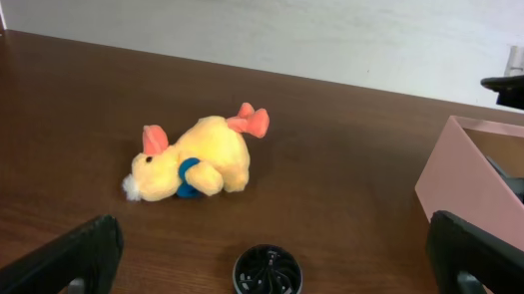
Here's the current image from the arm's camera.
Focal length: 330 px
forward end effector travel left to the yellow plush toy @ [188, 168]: 17 centimeters
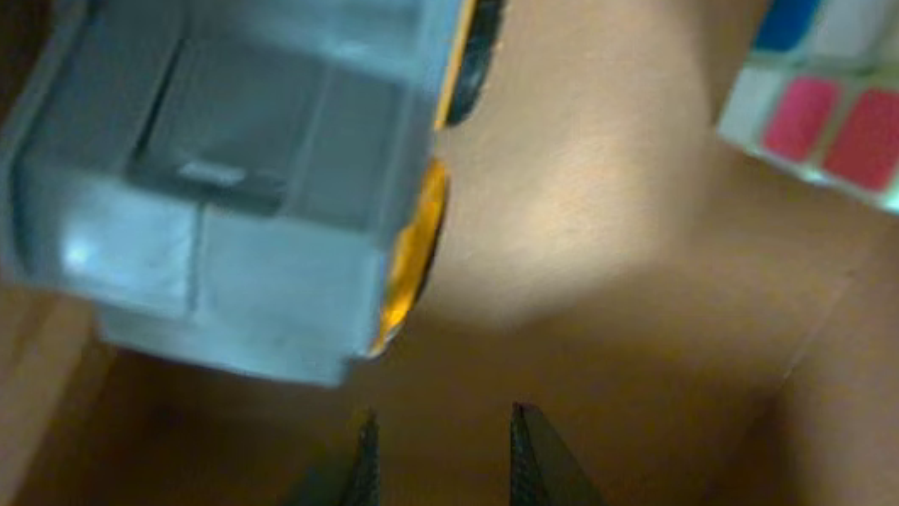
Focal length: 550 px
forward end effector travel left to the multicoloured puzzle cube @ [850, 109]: 2 centimeters
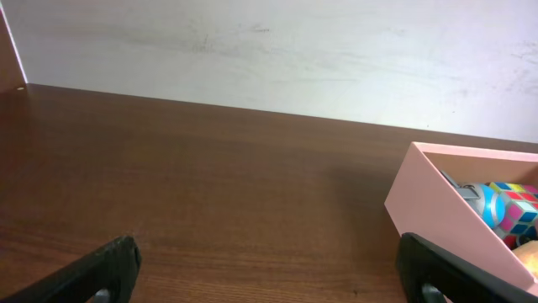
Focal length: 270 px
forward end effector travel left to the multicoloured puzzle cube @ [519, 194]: 21 centimeters
